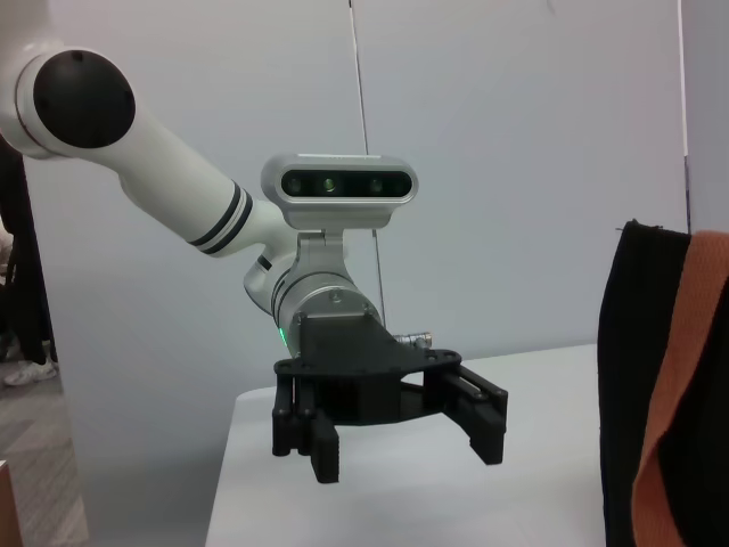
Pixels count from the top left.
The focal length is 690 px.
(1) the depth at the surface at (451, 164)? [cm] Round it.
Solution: 85
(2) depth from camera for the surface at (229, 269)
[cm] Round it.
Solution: 84
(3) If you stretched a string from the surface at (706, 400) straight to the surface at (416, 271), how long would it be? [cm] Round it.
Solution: 61
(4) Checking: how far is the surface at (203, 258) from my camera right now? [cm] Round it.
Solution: 83
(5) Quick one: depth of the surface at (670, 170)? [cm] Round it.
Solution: 89
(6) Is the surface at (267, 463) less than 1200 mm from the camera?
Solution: Yep.
